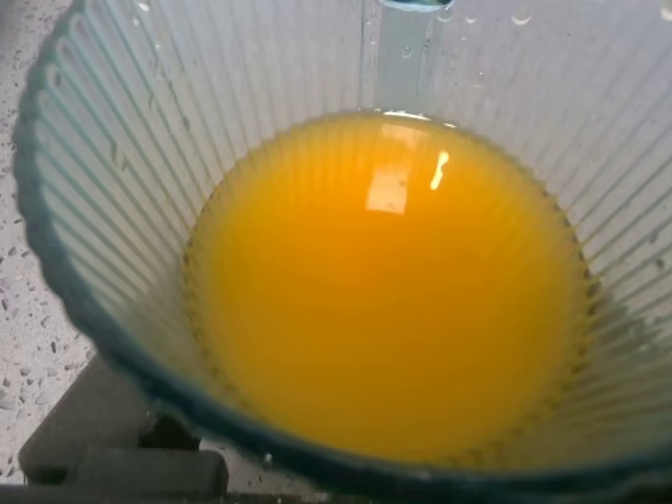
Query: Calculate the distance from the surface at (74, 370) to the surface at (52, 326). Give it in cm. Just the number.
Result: 1.8
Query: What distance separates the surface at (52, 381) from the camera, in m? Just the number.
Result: 0.136
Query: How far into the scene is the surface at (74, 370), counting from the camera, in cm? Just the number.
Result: 13.8
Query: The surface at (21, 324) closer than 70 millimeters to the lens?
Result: No
